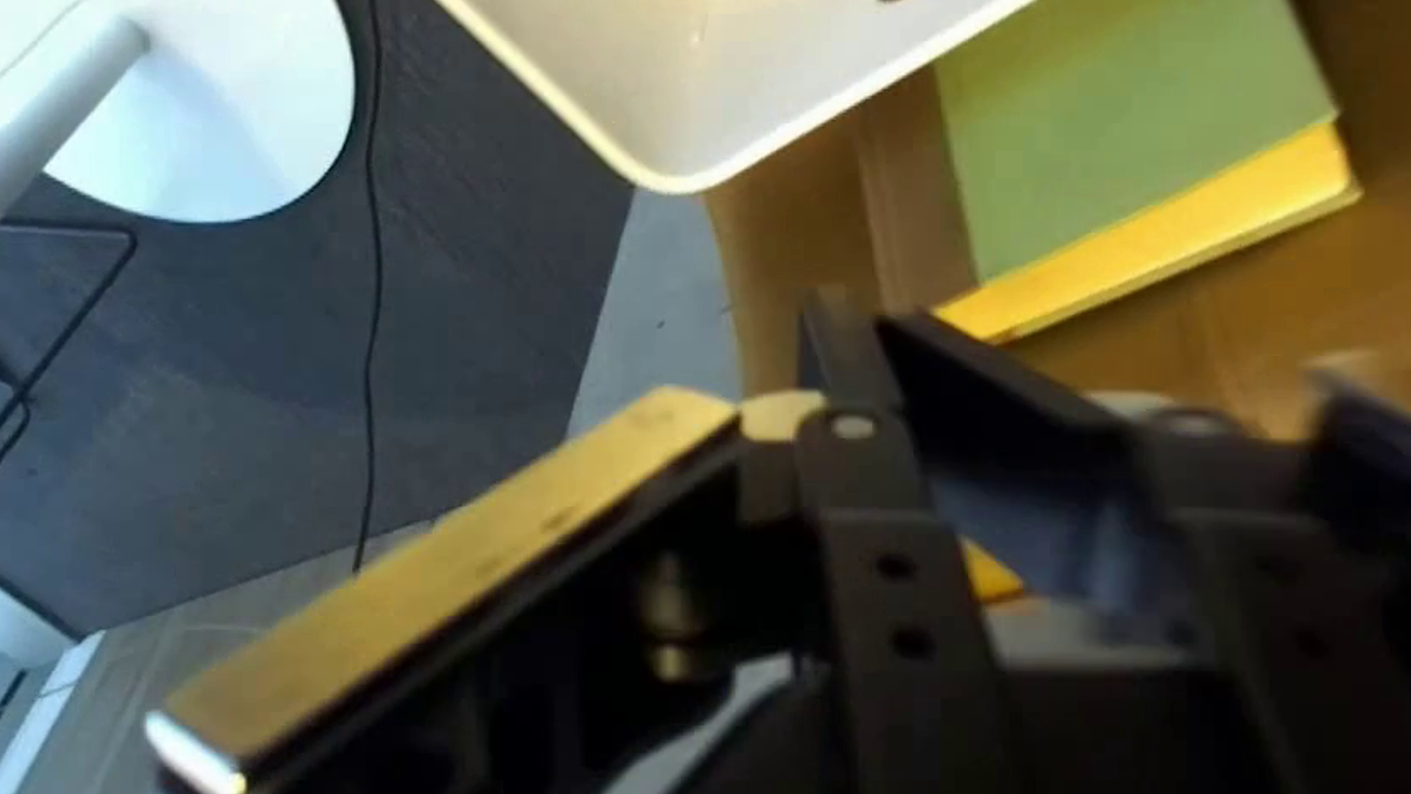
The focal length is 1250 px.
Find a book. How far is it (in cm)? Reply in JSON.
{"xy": [1112, 141], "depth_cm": 38.3}
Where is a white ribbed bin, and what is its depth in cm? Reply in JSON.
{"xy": [693, 43], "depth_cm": 50.6}
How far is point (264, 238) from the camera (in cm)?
167.2
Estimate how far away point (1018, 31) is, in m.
0.427
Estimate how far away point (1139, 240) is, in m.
0.372
